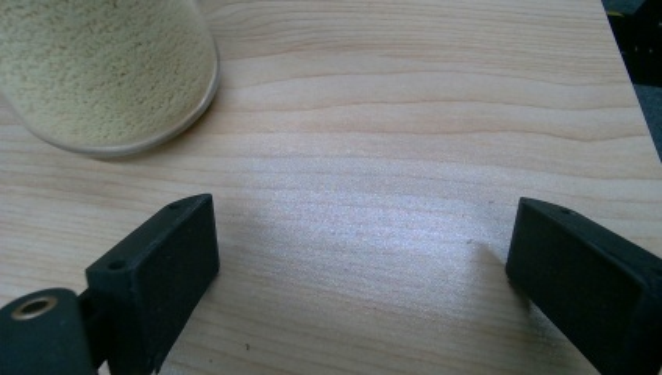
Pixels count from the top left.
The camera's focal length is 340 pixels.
camera-to-pixel (x=453, y=327) distance (centimeters) ... 7.6
relative depth pixel (x=398, y=46) wrt pixel (x=461, y=213) (centimeters) ... 2.9
pixel (x=124, y=178) camera range (centimeters) ... 9.5
pixel (x=553, y=321) z-depth (centimeters) ... 6.2
pixel (x=77, y=207) depth from viewpoint (centimeters) ... 9.1
pixel (x=567, y=136) depth from viewpoint (centimeters) ... 10.1
distance from pixel (x=461, y=213) to pixel (x=567, y=136) (centimeters) ... 4.4
pixel (x=553, y=321) to pixel (x=453, y=327) straight line (centimeters) ... 2.1
